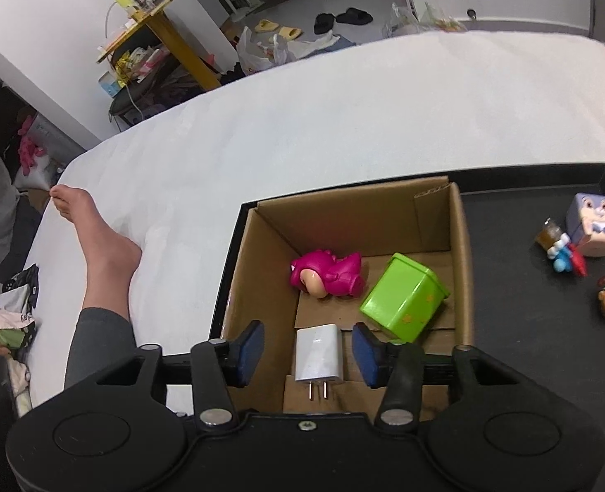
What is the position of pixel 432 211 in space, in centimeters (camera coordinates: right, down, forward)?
(9.2, -2.5, 20.4)

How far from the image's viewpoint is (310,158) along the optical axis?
0.40 meters

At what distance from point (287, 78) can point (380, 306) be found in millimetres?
487

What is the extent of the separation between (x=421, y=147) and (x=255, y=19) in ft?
8.64

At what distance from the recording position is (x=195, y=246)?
0.42 m

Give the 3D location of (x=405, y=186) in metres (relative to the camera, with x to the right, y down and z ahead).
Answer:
(0.068, -0.039, 0.193)

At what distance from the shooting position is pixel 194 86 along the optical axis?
1.41m

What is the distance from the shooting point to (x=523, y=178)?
23.6 cm

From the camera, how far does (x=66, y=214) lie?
1.533ft

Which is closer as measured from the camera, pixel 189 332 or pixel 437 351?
pixel 437 351

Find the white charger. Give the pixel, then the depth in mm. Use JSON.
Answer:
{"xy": [318, 358], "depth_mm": 234}

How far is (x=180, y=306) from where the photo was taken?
378 mm

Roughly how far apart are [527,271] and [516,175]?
0.09 meters

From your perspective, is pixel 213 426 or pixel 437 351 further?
pixel 437 351

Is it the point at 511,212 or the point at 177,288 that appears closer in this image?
the point at 511,212

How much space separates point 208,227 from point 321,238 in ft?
0.72

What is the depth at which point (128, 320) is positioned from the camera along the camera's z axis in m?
0.42

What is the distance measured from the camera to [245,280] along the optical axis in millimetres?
223
